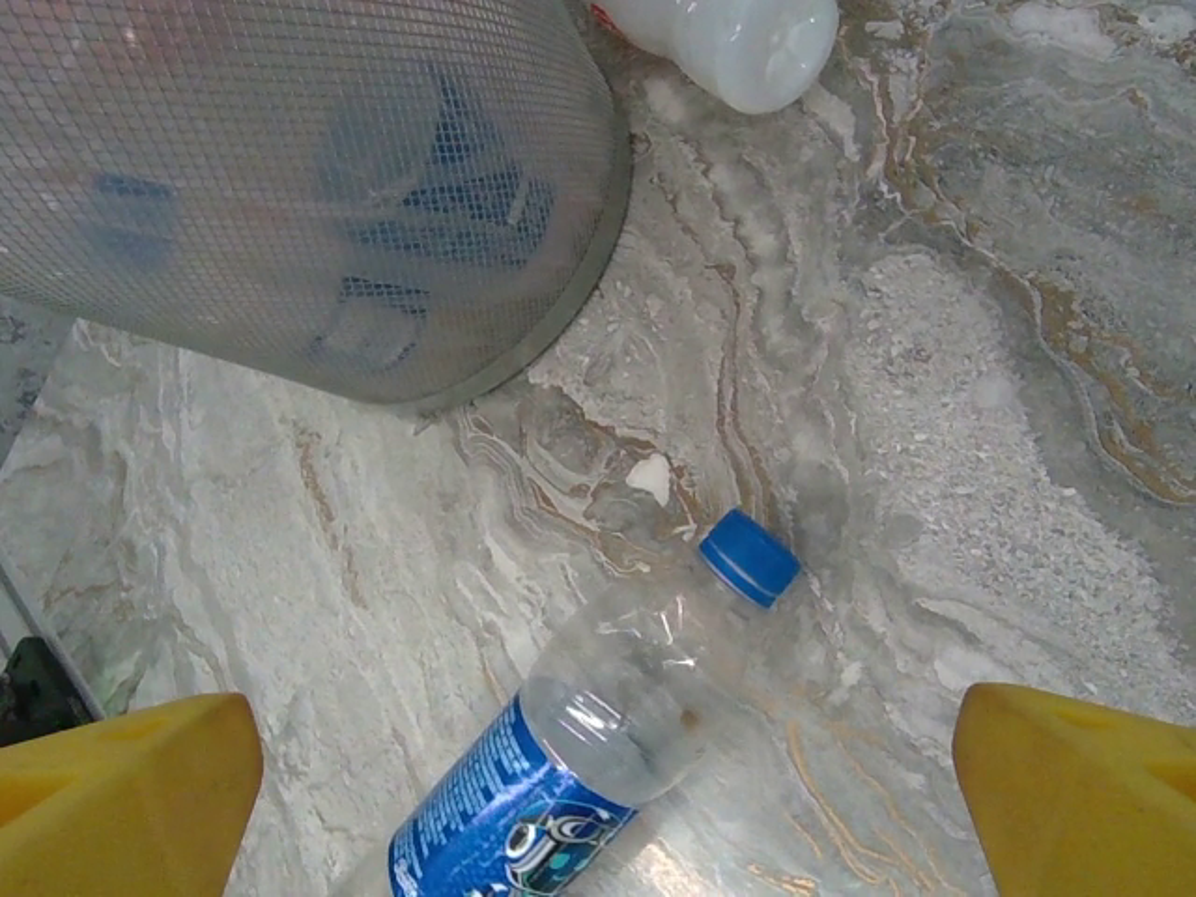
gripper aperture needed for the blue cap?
Approximately 21 millimetres.
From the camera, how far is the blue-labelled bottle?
Estimated at 241 millimetres.
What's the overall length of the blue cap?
It's about 30 millimetres long.
